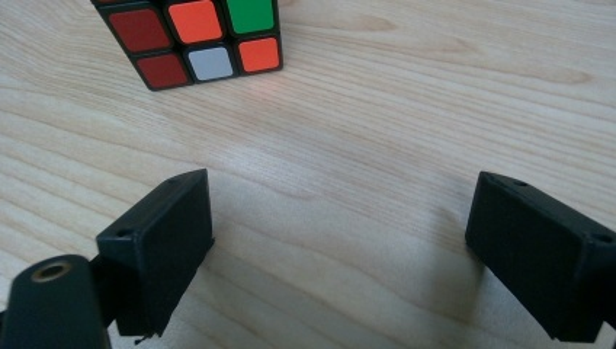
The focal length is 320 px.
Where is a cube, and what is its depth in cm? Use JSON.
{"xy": [196, 38], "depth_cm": 11.0}
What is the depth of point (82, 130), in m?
0.12
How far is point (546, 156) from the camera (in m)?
0.11
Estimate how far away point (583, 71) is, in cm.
13.2
